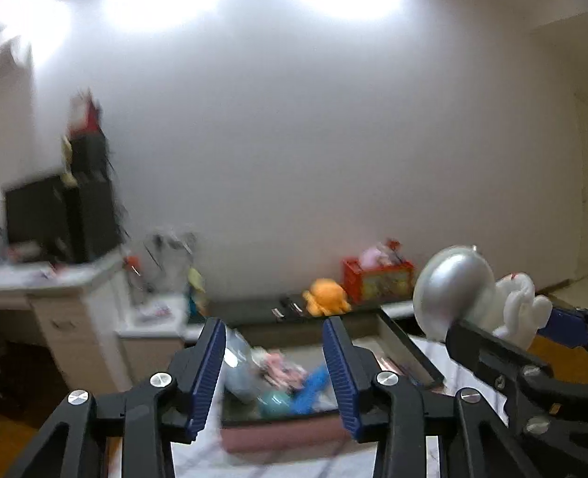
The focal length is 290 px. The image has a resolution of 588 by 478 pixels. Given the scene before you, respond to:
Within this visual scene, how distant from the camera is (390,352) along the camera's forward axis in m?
0.448

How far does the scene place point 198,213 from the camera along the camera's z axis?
1.365 m

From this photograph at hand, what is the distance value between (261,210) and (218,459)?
4.025 ft

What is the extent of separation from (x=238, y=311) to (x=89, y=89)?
146.8 centimetres

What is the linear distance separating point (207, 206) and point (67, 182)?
69.4cm

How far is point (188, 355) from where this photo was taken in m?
0.087

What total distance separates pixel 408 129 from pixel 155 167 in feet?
4.472

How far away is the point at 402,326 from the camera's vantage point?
4.044 ft

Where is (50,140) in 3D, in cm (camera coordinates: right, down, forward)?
(-137.2, -59.0, 113.5)

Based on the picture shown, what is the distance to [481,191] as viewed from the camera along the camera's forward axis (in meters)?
1.603

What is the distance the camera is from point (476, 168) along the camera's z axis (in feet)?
5.144

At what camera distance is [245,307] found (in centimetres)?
137.3

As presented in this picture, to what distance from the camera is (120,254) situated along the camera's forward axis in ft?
3.944

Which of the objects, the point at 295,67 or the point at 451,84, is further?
the point at 451,84

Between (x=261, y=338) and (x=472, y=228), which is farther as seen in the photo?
(x=472, y=228)

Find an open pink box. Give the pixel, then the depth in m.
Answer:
(279, 440), 0.273 m

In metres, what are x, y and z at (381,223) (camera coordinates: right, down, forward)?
(0.479, -0.086, 1.526)

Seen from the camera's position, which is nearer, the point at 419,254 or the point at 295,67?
the point at 295,67
